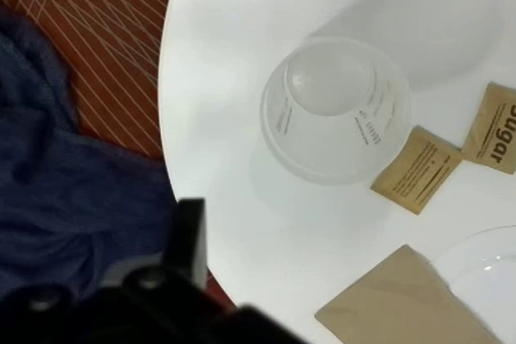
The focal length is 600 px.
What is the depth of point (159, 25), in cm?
72.9
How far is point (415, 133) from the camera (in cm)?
47.4
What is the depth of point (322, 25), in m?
0.454
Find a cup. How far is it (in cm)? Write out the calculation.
Pixel: (335, 115)
Endpoints: (284, 165), (388, 57)
Span in the image = sqrt((388 - 284)^2 + (165 - 57)^2) = 150 px
True span: about 11.8 cm
Distance = focal length * true span / span in the image = 600 * 11.8 / 150 = 47.2 cm
